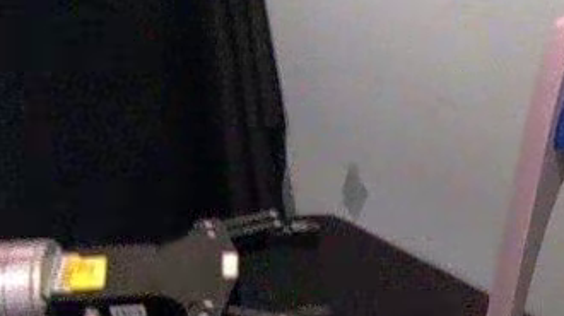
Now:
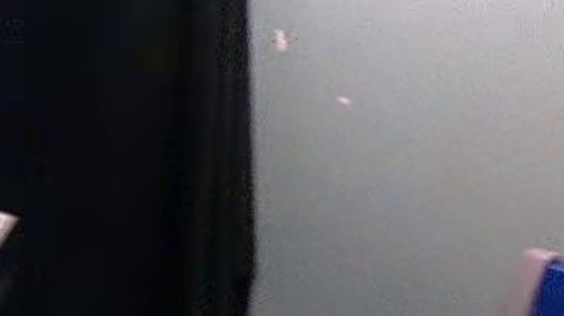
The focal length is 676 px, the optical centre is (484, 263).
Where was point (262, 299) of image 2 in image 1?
[296, 149]
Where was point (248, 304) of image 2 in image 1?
[284, 157]
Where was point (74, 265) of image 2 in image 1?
[103, 130]
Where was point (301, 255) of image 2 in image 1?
[327, 94]
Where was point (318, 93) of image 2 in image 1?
out of view
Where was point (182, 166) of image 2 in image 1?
[192, 15]
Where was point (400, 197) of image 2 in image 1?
[419, 9]
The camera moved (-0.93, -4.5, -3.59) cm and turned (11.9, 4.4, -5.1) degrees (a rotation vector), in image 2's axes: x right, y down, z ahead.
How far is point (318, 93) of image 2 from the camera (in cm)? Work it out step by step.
Same point in image 1: out of view, so can't triangulate
Depth ≈ 85.5 cm
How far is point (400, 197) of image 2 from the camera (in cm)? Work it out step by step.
Same point in image 1: (419, 9)
Lens distortion: small
With the camera's turn undone = (419, 9) rotated by (-11.9, -4.4, 5.1) degrees = (387, 151)
Parallax in y = 151 - 197 = -46 px
Pixels from centre = 151 - 263 = -112 px
Depth = (focal length · move down - pixels from centre · move ahead) / parallax = (676 · (-4.5) - (-112) · (-3.59)) / (-46) = (-3042 - 402.08) / (-46) = -3444.08 / (-46) = 74.9 cm
